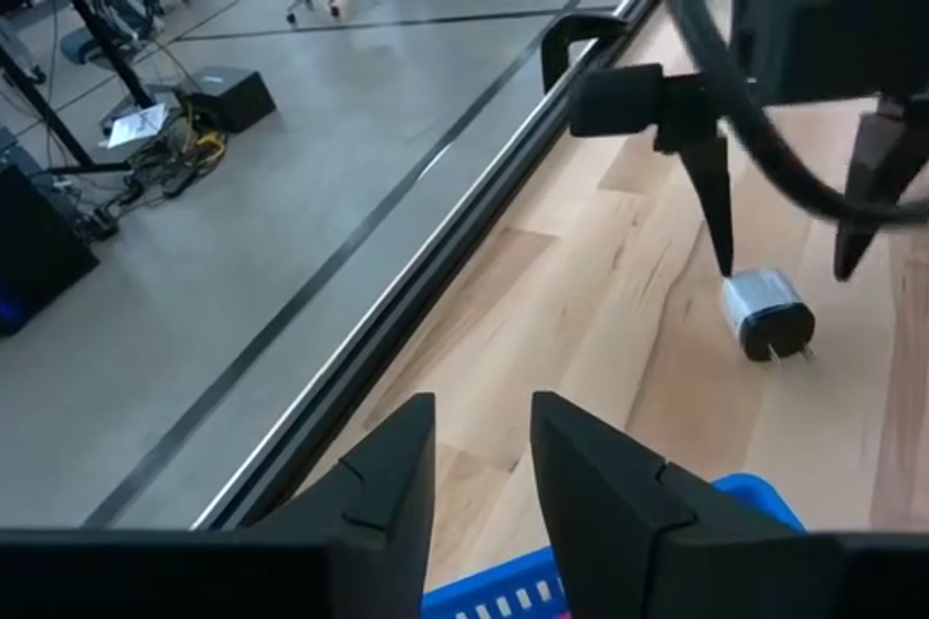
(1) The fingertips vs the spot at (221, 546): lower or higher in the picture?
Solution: higher
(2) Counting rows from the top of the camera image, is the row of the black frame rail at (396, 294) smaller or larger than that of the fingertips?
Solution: smaller
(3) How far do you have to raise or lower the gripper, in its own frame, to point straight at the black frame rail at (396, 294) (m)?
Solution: 0.047 down
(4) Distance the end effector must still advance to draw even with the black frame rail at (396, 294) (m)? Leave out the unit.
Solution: 0.221
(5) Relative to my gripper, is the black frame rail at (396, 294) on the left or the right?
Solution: left
